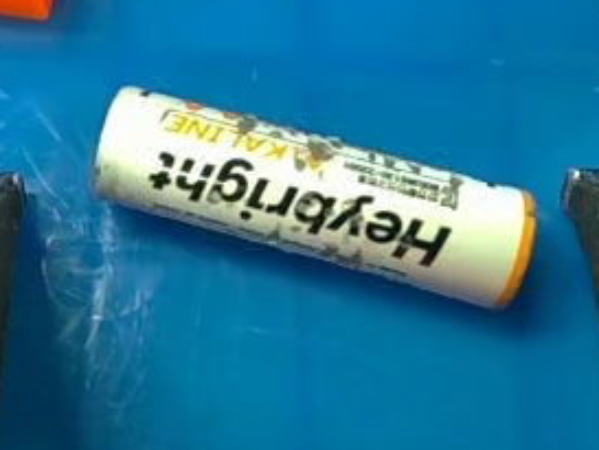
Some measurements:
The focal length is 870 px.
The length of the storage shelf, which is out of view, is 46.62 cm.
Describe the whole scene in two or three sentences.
A worn white battery lies at a slant on a scuffed blue surface, with its Heybright label upside down. Dark gripper fingers show at the left and right edges. Part of an orange object is visible in the top left corner.

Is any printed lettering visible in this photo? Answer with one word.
Yes

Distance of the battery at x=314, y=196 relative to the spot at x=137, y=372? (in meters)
approximately 0.029 m

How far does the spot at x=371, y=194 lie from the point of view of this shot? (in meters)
approximately 0.097 m

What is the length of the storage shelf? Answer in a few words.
46.62 cm

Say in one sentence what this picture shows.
A white Heybright alkaline battery with an orange end lies on a blue surface between two dark gripper fingers.

